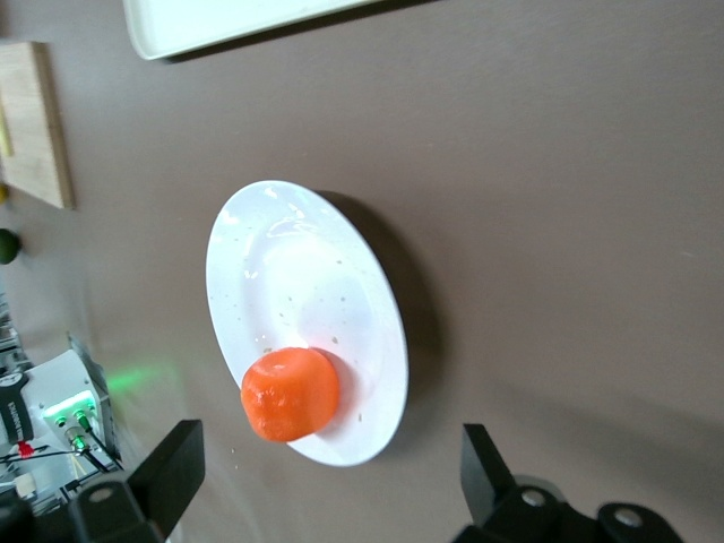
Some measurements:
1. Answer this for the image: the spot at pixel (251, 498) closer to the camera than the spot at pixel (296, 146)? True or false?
false
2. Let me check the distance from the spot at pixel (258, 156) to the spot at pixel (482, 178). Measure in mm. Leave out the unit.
201
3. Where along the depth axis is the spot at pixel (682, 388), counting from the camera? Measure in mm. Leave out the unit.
201
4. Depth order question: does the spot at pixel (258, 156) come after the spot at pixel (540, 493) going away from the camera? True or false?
true
